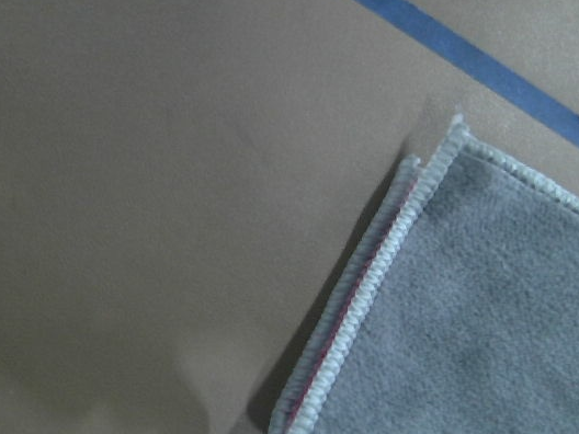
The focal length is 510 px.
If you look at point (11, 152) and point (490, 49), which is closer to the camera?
point (11, 152)

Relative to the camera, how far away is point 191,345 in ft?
0.536

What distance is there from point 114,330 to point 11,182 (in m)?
0.056

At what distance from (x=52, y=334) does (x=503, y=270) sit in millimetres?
150

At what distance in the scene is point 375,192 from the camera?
17.4cm

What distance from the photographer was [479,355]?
0.576 ft

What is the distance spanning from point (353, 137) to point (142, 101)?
7.1cm

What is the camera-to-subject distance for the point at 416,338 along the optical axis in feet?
0.566

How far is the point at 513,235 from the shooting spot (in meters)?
0.178

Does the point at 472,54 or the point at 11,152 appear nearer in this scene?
the point at 11,152

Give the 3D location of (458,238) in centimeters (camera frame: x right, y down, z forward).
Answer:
(5.7, 0.7, 17.6)

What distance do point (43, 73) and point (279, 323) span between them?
0.109 meters

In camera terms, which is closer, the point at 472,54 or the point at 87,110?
the point at 87,110

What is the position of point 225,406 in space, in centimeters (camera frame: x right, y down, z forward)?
(-2.1, 6.1, 16.5)

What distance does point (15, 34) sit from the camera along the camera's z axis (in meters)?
0.156

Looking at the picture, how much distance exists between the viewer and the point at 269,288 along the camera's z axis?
0.550 feet

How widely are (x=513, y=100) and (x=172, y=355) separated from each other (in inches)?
5.75

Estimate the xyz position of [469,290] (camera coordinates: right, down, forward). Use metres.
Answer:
(0.061, 0.025, 0.176)

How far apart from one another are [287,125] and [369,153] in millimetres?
29

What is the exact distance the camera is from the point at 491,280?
177 millimetres

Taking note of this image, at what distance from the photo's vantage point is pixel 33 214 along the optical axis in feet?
0.511
